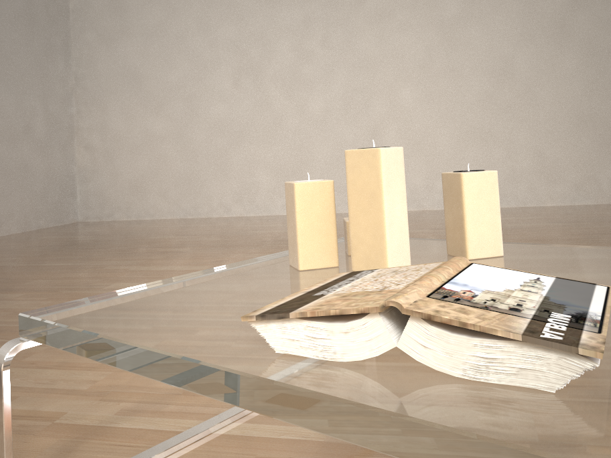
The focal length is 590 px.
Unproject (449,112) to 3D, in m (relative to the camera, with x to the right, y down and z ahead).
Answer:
(1.06, -0.86, 4.28)

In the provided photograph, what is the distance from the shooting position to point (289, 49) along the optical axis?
451cm

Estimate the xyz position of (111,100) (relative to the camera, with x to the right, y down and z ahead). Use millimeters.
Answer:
(-1680, -1102, 4952)

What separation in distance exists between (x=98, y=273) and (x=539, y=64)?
10.8 ft

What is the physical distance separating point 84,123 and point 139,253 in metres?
2.52

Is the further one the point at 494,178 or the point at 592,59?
the point at 592,59

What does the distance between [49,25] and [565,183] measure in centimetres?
424

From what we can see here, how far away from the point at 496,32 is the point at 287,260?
3.70 m

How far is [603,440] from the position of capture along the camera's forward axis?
0.36 meters

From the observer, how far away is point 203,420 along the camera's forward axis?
3.39 feet

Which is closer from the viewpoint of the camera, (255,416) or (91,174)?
(255,416)

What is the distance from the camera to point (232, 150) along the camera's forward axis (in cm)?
473

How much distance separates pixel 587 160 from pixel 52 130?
414cm

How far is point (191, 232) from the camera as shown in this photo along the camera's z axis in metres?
3.82

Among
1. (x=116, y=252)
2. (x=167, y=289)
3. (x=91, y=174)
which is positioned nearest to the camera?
(x=167, y=289)

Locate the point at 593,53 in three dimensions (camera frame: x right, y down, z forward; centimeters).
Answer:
(202, -122, 398)

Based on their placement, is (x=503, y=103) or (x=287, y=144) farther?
(x=287, y=144)

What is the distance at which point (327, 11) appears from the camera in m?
4.39

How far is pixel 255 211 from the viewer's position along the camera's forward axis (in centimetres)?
475

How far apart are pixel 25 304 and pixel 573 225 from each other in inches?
102

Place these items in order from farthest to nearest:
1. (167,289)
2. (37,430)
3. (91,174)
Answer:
1. (91,174)
2. (37,430)
3. (167,289)

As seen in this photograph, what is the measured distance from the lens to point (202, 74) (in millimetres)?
4715

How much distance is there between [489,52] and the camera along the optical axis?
4.15 meters
